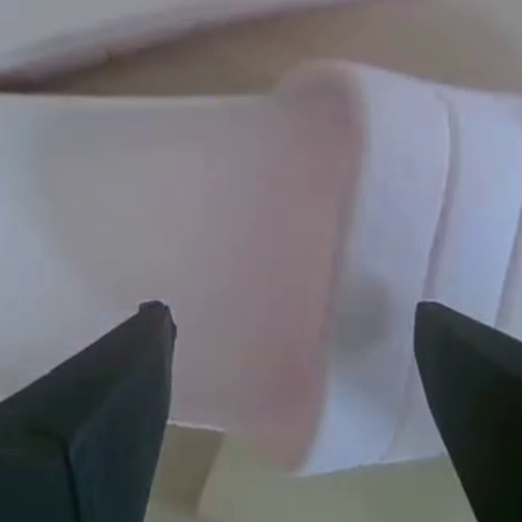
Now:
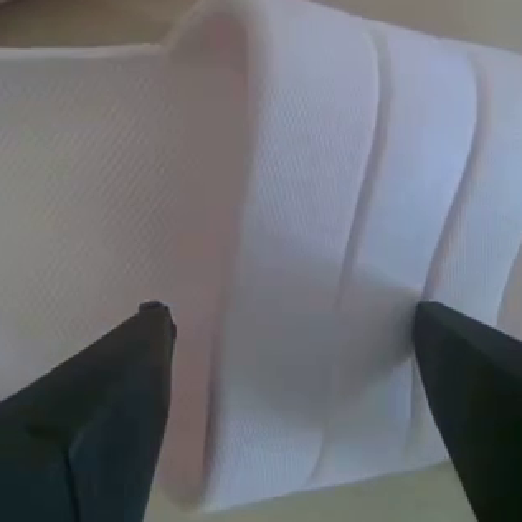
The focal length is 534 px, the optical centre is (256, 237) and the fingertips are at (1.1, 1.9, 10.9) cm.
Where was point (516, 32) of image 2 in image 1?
out of view
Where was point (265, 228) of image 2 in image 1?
[359, 260]
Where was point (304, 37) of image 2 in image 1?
[393, 106]
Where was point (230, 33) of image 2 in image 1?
[330, 93]
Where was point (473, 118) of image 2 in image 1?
out of view
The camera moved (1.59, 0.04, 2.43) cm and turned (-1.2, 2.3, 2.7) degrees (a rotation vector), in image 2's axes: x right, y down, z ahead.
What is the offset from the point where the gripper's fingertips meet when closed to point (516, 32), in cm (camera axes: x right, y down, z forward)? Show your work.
In image 1: out of view, so can't triangulate
Depth by eye ≈ 14.6 cm
Right of the camera = (x - centre x) · depth / focal length = (516 - 256) · 14.6 / 534 = 7.1 cm
Down from the camera = (y - centre y) · depth / focal length = (32 - 237) · 14.6 / 534 = -5.6 cm
Offset = (right, down, depth) - fingertips = (7.1, -5.6, 14.6) - (1.1, 1.9, 10.9) = (6.0, -7.5, 3.7) cm
Would the fingertips close on that exact spot? no
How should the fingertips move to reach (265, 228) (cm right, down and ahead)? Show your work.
In image 1: (359, 260)
Lens distortion: small
Corrected for the turn = (359, 260) rotated by (1.2, -2.3, -2.7) degrees = (338, 244)
Disparity in x = 338 - 265 = 73 px
Pixels from centre = 338 - 256 = 82 px
Depth = (focal length · move right - pixels from centre · move ahead) / disparity = (534 · 1.59 - 82 · 2.43) / 73 = (849.06 - 199.26) / 73 = 649.8 / 73 = 8.9 cm
Right of the camera = (x - centre x) · depth / focal length = (265 - 256) · 8.9 / 534 = 0.2 cm
Down from the camera = (y - centre y) · depth / focal length = (228 - 237) · 8.9 / 534 = -0.2 cm
Offset = (right, down, depth) - fingertips = (0.2, -0.2, 8.9) - (1.1, 1.9, 10.9) = (-0.9, -2.1, -2.0) cm
Would the fingertips close on that exact spot? no
